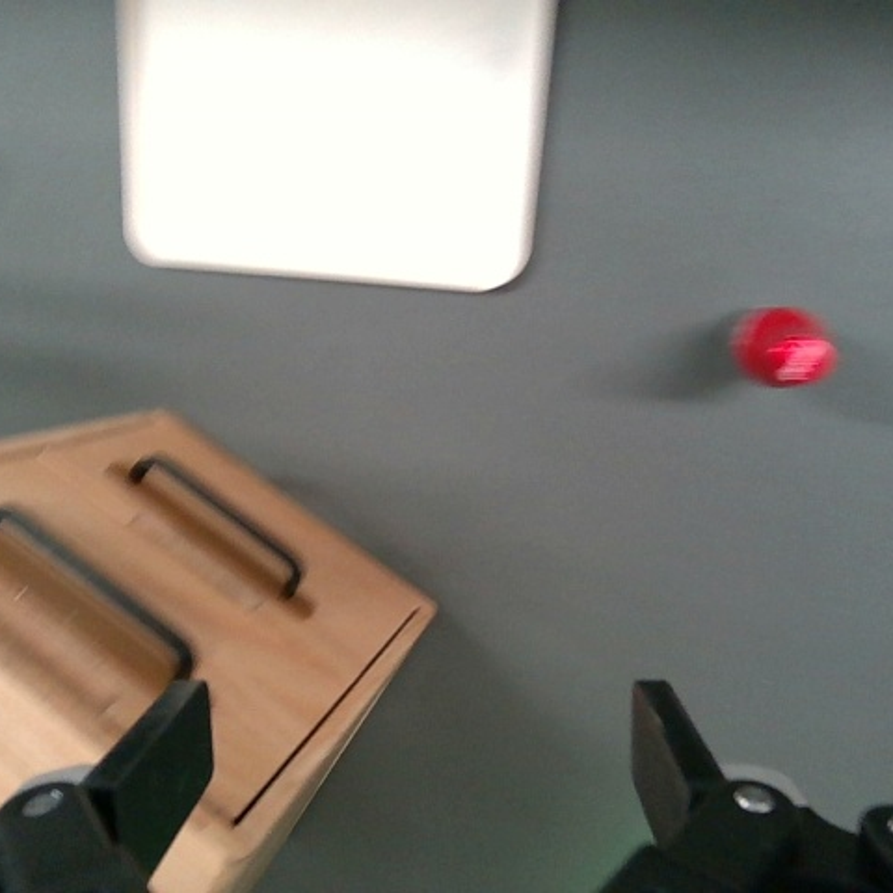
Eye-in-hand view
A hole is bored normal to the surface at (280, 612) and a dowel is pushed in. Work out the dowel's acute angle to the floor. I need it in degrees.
3
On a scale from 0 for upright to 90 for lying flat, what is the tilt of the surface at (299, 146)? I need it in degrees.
89
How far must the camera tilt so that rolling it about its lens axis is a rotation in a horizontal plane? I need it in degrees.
19
